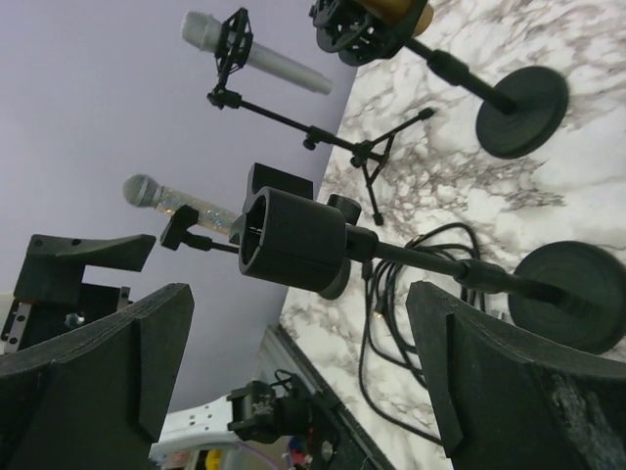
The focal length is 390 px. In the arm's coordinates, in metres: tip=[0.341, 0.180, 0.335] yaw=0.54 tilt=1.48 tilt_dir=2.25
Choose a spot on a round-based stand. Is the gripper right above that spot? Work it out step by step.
Round-based stand: at (540, 92)
Going straight down, the gripper lands: right of the picture
Gap right in the picture ≈ 0.012 m (measured in the arm's xy plane; from this camera angle, the point appears left of the landing spot)
Gap up in the picture ≈ 0.290 m
Picture right, in the arm's axes = (cos(yaw), sin(yaw)) = (cos(0.54), sin(0.54)) = (0.858, 0.514)
Picture up, in the arm's axes = (-sin(yaw), cos(yaw)) = (-0.514, 0.858)
Move = gap right * picture right + gap up * picture up = 0.012 * (0.858, 0.514) + 0.290 * (-0.514, 0.858) = (-0.139, 0.255) m
Goal = tip + move = (0.341, 0.180) + (-0.139, 0.255) = (0.202, 0.435) m
Length of the move = sqrt((-0.139)^2 + 0.255^2) = 0.290 m
Lined up (within 0.02 m)? 0.290 >= 0.02, so no
